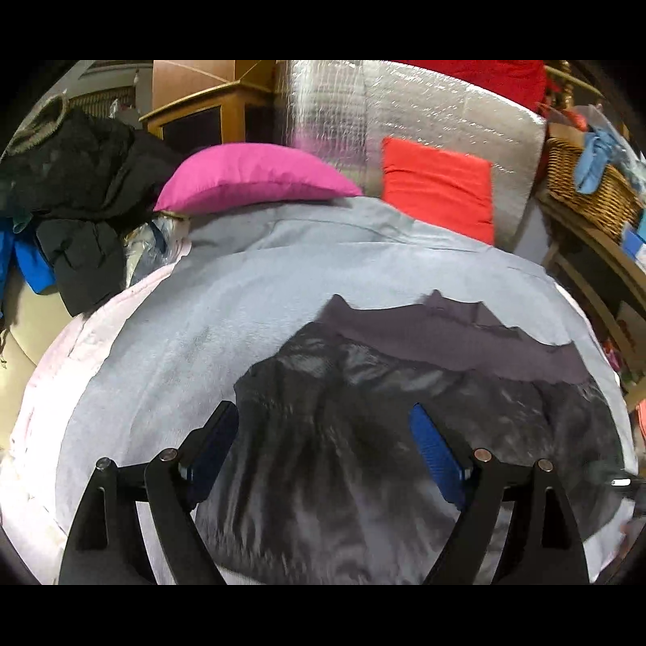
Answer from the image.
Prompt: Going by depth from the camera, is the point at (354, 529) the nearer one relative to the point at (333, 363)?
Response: yes

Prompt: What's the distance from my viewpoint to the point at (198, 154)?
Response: Approximately 0.345 meters.

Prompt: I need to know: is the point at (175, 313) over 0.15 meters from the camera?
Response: yes

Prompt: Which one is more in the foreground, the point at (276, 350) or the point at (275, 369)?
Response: That would be the point at (275, 369).

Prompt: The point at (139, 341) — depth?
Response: That's 0.295 meters.

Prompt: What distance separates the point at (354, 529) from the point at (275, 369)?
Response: Just about 0.170 meters.

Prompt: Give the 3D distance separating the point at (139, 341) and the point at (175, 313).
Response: approx 0.073 meters

